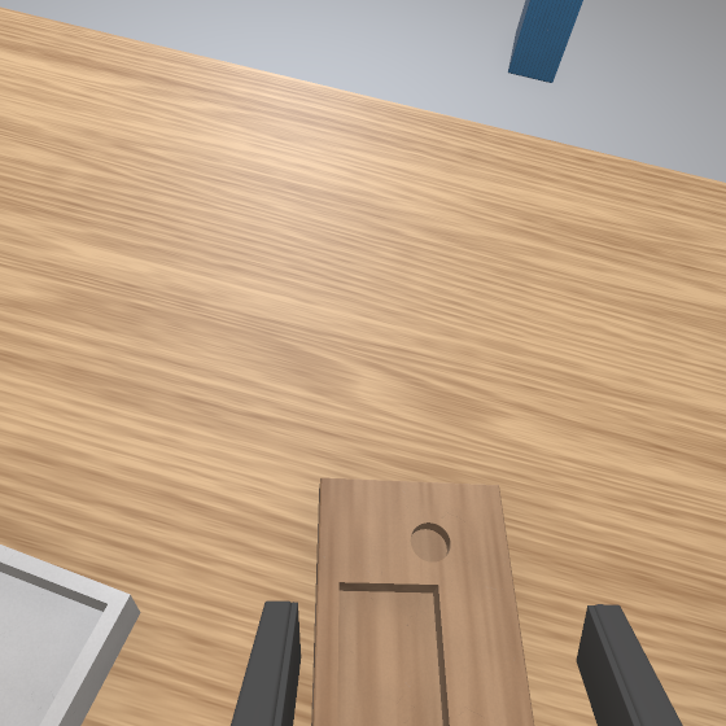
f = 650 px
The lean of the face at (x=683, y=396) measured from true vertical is 90°.
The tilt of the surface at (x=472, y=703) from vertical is 90°.
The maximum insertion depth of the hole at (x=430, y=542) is 0.6 centimetres.
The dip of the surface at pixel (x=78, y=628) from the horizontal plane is 0°.
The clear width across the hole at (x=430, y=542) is 1.5 centimetres.
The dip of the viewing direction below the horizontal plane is 53°.
